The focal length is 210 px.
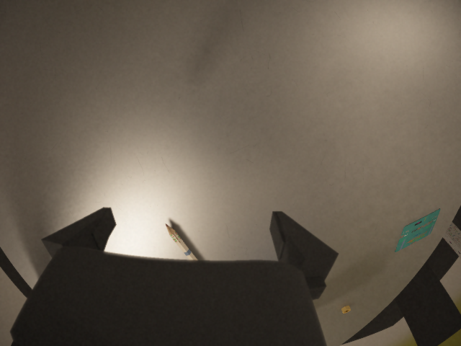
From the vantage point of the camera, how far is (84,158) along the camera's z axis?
0.152m

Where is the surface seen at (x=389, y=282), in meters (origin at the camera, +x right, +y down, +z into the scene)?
(0.298, 0.205, 0.271)

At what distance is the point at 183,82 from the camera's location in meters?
0.130

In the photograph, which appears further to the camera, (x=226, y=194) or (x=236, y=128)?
(x=226, y=194)

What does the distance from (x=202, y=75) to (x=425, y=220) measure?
0.335 meters

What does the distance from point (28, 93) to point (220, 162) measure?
7.79 inches

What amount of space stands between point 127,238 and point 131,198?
0.056m

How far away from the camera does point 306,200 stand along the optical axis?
0.573 feet

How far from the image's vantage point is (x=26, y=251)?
0.224m

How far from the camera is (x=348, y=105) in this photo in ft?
0.449

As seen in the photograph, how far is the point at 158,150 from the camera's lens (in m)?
0.151

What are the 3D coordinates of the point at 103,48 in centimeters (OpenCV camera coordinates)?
(-9.2, -9.1, 11.4)

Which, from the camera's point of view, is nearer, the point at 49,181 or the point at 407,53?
the point at 407,53

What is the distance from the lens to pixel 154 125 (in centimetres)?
14.3

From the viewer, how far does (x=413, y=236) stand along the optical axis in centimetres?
21.3

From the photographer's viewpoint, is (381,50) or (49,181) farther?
(49,181)

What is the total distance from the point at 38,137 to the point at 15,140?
4.8 centimetres

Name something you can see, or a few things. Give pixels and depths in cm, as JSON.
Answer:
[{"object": "nut", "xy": [346, 309], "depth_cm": 28.2}, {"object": "pencil", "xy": [181, 243], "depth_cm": 18.7}, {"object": "card", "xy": [417, 230], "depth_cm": 20.7}]
